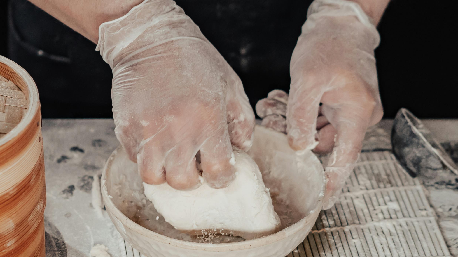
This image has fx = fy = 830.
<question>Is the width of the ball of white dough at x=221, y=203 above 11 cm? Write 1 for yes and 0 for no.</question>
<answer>0</answer>
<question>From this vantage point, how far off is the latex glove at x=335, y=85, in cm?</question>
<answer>64.2 cm</answer>
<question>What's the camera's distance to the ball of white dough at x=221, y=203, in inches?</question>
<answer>23.1 in</answer>
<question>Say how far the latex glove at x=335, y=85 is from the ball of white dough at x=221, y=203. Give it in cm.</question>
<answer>13.9 cm</answer>
